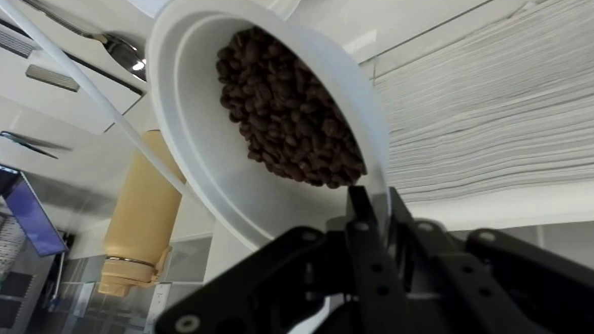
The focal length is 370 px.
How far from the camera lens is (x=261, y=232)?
0.748 feet

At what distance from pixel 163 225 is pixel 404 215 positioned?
1.646 feet

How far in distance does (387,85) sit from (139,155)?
42.3 cm

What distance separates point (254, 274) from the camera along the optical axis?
10.1cm

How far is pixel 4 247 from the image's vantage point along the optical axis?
143.4 cm

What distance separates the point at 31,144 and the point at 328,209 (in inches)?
29.84

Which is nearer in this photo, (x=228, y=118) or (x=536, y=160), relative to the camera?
(x=228, y=118)

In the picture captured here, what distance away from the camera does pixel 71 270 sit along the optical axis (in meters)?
1.529

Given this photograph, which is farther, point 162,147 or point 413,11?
point 162,147

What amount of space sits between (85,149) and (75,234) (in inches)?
42.87

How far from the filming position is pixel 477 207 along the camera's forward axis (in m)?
0.279

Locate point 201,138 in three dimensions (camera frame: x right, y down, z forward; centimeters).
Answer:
(-5.7, -1.7, 22.4)

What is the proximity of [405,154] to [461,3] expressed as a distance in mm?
134

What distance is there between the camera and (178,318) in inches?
3.36

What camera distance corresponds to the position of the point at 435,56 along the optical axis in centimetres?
35.6

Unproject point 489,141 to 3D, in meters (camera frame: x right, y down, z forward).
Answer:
(0.149, -0.019, 0.286)

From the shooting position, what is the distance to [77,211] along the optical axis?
1.251 m

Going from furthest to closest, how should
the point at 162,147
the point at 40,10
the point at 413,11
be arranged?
the point at 162,147 > the point at 40,10 > the point at 413,11

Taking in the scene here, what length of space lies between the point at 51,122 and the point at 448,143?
63.7 centimetres

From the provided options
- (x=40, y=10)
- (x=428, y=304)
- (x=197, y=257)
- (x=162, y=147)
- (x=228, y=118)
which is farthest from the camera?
(x=197, y=257)

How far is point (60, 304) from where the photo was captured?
59.09 inches

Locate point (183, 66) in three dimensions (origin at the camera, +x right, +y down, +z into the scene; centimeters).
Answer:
(-5.8, -5.2, 19.2)

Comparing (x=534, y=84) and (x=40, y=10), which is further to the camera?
(x=40, y=10)
